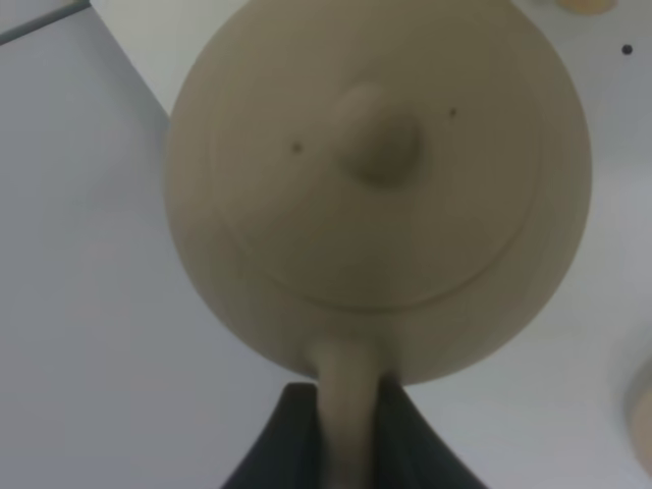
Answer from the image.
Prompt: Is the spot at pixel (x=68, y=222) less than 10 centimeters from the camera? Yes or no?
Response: no

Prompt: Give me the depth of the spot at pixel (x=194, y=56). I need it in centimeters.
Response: 25.6 centimeters

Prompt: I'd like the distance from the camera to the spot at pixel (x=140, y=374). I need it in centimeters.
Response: 29.5 centimeters

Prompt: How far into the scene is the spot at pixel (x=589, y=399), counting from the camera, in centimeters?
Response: 25.3 centimeters

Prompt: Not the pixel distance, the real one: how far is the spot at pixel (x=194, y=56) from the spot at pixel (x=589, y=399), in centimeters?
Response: 21.3 centimeters

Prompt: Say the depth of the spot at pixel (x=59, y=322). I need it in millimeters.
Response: 280 millimeters

